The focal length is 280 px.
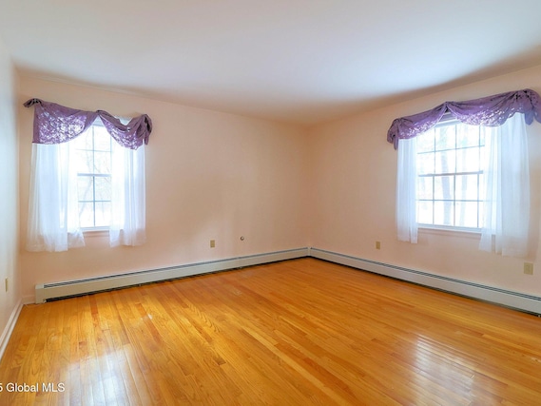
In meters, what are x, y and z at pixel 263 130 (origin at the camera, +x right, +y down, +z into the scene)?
(-0.12, -1.29, 4.90)

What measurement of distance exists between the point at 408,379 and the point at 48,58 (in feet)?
13.2

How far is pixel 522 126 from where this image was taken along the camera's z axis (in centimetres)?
283

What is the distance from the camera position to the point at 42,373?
72.6 inches

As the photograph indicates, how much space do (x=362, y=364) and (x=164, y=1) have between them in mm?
2844

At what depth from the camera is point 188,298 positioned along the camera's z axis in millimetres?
3241

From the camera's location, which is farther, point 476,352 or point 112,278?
point 112,278

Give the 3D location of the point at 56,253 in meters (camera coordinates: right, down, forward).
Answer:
(-2.48, 0.59, 3.21)

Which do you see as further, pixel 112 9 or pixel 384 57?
pixel 384 57

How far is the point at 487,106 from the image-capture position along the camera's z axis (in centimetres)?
301

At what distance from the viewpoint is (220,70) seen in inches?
114

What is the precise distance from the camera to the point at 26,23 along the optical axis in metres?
2.10

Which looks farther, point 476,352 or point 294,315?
point 294,315

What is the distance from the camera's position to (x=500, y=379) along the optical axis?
5.83 ft

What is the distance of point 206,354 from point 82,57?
289cm

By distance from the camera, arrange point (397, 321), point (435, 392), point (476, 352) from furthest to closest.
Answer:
point (397, 321), point (476, 352), point (435, 392)

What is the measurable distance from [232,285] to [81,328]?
1700 millimetres

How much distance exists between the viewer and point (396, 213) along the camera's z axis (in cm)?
398

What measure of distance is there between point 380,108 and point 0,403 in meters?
4.89

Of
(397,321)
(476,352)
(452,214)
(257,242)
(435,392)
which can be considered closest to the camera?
(435,392)

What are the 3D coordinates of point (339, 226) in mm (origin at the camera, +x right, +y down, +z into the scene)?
(1236, 424, 4900)

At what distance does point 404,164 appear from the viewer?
12.5 ft

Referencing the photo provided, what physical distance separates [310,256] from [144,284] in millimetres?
3027
